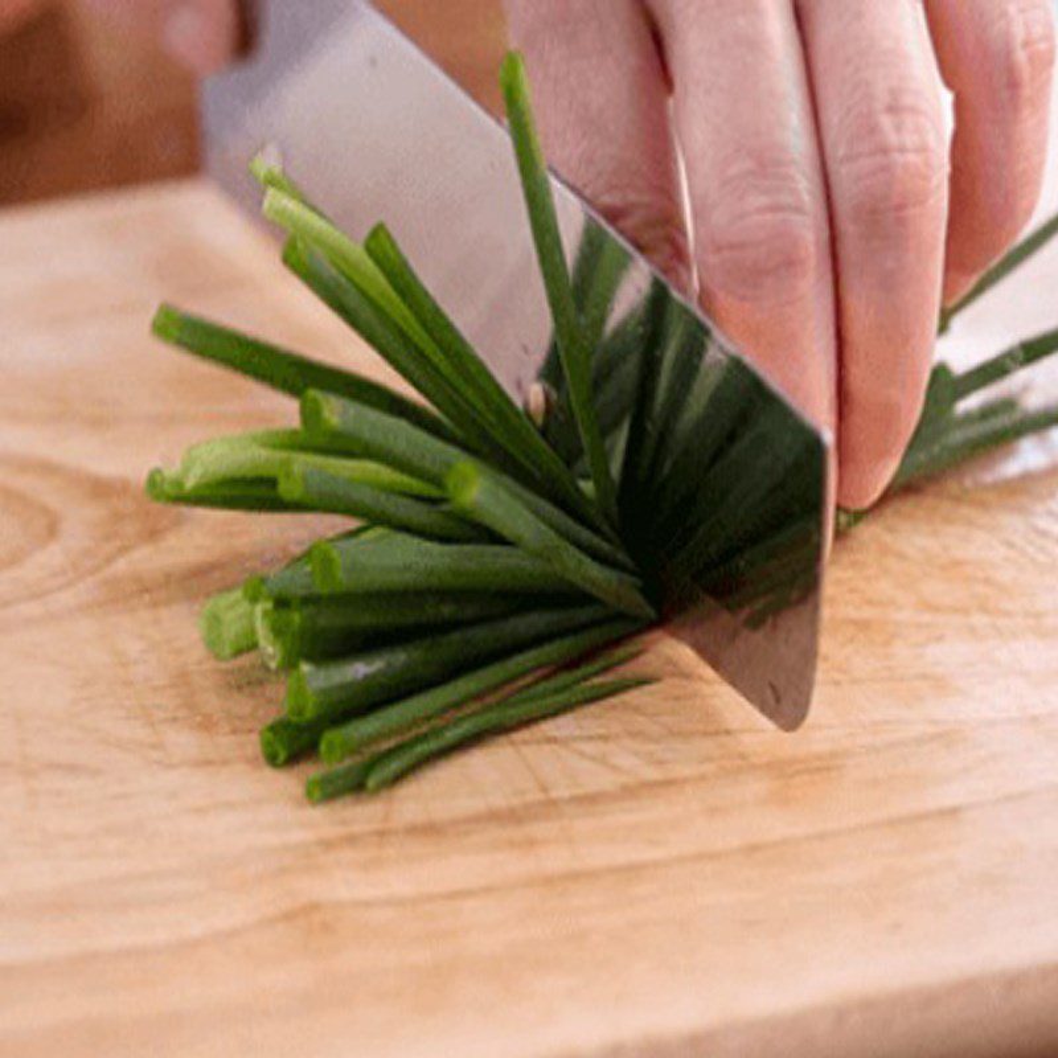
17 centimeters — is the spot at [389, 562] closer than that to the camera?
no
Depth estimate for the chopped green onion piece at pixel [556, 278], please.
roughly 35.3 centimeters
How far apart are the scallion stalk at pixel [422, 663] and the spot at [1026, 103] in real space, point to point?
roughly 10.0 centimeters
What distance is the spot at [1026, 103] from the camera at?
roughly 37.1 centimeters
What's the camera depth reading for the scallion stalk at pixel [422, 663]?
roughly 35.6 centimeters
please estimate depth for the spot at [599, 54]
roughly 37.2 centimeters
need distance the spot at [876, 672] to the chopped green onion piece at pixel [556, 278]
roughly 6.1 centimeters
